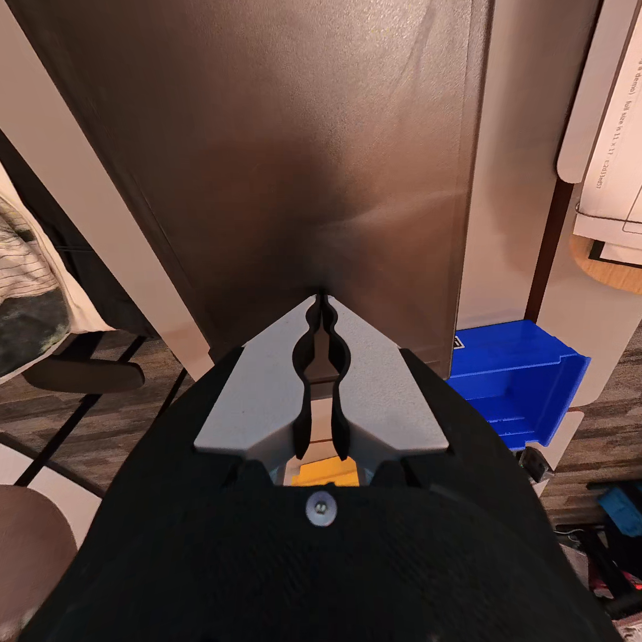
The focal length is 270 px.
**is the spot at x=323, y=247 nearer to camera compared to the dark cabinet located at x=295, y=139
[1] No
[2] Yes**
[1]

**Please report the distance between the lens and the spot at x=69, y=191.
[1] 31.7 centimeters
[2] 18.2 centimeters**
[1]

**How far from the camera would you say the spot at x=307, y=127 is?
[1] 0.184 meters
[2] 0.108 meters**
[2]

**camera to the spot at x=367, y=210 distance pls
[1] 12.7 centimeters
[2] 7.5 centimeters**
[1]

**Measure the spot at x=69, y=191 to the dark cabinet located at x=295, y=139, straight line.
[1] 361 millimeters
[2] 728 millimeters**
[1]

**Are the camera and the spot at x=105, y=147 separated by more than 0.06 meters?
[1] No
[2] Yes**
[2]

